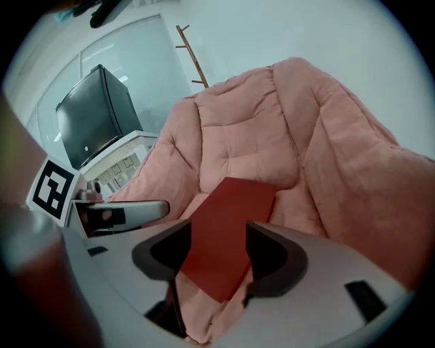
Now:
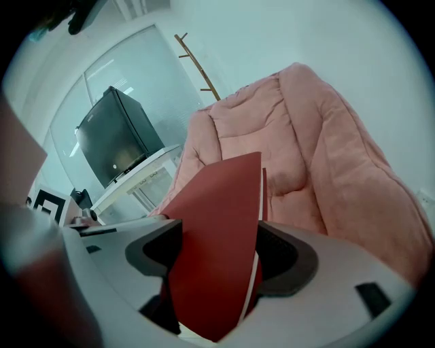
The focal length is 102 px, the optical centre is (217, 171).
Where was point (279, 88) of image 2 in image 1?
[272, 78]
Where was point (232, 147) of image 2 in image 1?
[214, 136]
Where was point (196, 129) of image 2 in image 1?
[177, 114]
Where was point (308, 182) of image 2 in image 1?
[301, 179]
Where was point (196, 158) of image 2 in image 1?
[172, 144]
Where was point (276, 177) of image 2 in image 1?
[264, 172]
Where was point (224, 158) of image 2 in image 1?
[205, 149]
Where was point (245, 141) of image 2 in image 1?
[230, 131]
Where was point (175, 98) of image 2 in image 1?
[165, 88]
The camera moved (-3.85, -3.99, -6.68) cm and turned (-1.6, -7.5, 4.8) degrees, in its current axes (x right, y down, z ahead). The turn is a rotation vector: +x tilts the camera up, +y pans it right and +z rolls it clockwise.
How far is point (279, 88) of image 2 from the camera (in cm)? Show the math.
Same point in image 1: (272, 78)
Lens distortion: too large to triangulate
Estimated depth ≈ 31.8 cm
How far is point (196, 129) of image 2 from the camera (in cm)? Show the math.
Same point in image 1: (177, 114)
Lens distortion: too large to triangulate
Estimated depth ≈ 48.9 cm
